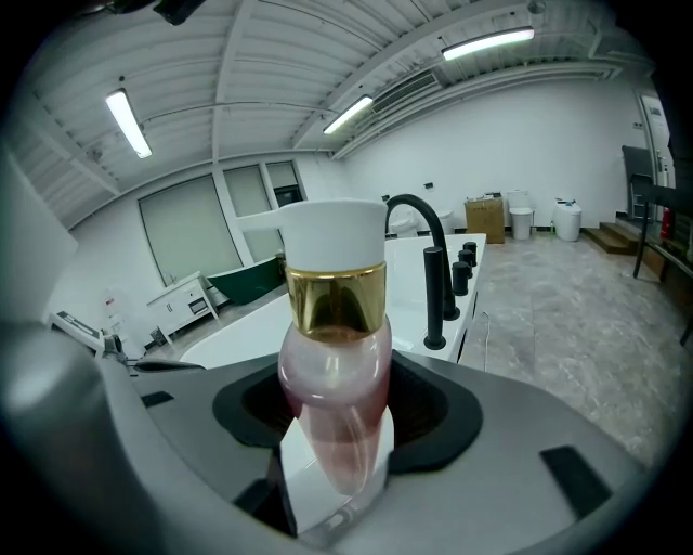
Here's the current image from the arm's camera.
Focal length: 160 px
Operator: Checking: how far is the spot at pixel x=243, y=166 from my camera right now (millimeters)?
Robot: I'd estimate 2625 mm.
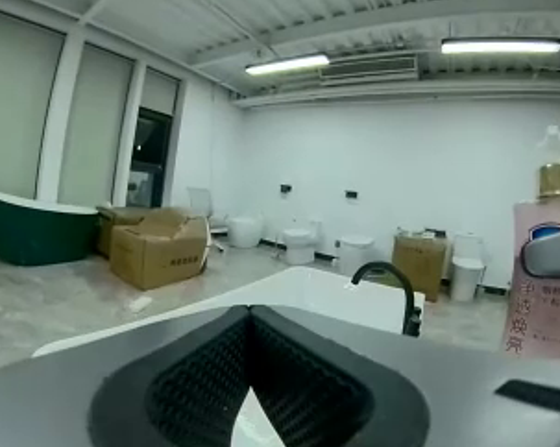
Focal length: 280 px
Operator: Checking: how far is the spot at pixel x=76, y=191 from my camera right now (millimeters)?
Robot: I'd estimate 2838 mm.
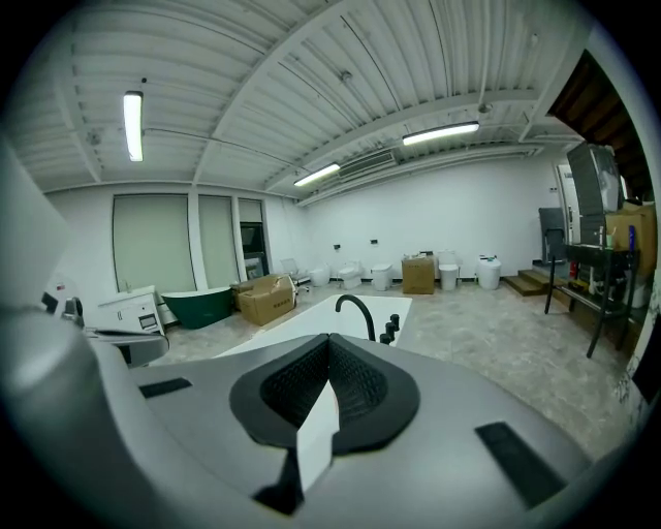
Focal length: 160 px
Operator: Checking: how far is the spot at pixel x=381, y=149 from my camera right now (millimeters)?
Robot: I'd estimate 2341 mm.
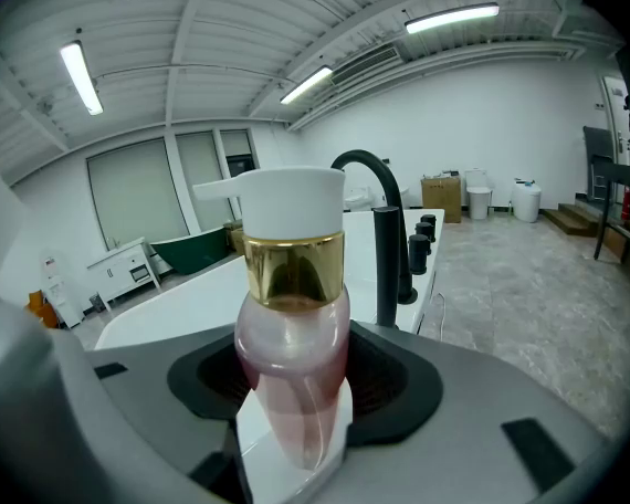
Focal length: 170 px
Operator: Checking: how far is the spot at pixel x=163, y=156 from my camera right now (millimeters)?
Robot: I'd estimate 2109 mm.
